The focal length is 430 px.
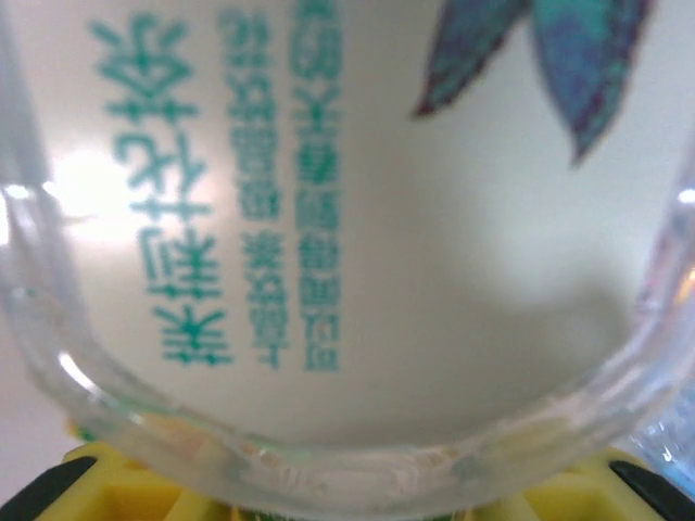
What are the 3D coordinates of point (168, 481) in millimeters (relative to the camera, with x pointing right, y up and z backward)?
(-25, -31, -59)

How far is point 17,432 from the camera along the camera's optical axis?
1.402 ft

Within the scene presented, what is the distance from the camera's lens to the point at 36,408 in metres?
0.425

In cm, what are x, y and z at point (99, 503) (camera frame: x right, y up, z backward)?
(-3.1, -3.1, -5.4)

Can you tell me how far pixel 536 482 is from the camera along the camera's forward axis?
0.058m

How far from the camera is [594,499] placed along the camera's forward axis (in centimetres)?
5.5

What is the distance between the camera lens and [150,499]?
0.059m

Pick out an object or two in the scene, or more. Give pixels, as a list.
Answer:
- clear bottle (348,217)

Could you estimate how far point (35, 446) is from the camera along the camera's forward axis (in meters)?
0.419

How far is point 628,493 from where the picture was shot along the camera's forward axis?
56 mm

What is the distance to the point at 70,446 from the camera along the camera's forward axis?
0.407m
